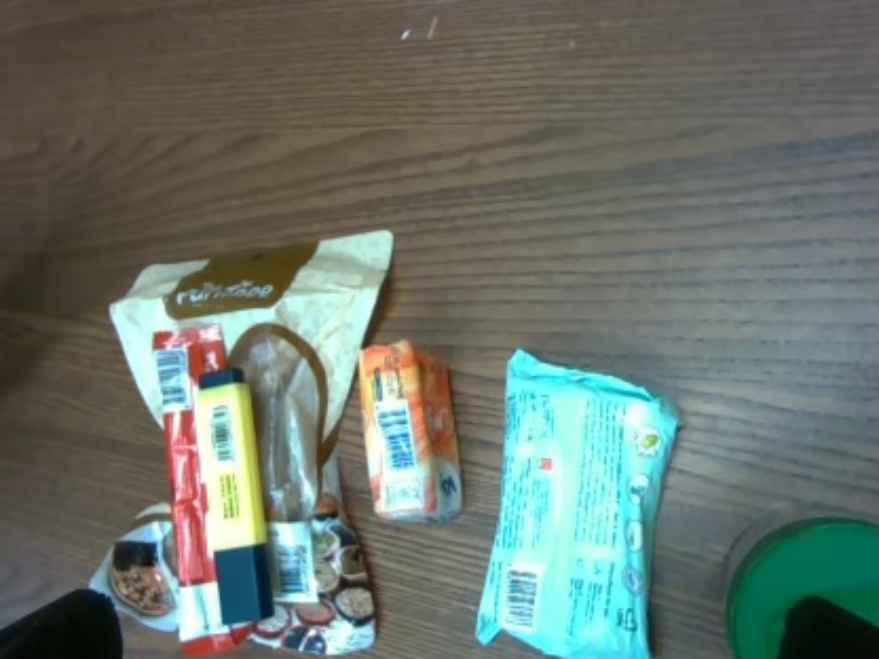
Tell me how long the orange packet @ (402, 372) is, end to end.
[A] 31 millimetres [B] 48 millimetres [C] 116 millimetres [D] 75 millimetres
[D]
